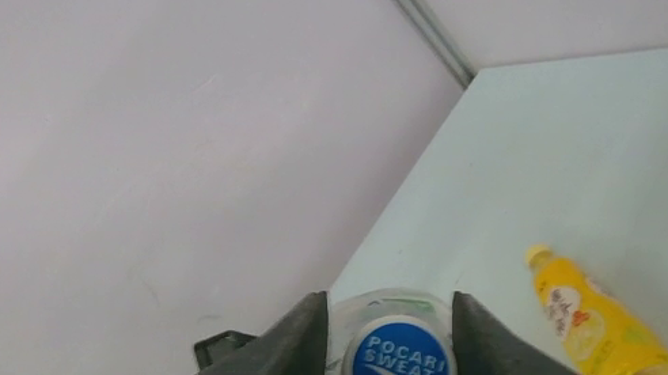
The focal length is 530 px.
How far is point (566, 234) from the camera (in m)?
0.606
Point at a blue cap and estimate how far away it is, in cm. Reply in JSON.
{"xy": [401, 367], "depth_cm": 13.0}
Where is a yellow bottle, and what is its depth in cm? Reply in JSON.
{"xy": [611, 347], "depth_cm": 41.8}
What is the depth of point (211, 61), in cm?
75.2
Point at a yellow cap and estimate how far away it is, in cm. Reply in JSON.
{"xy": [539, 254], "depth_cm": 56.9}
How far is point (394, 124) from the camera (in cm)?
94.0
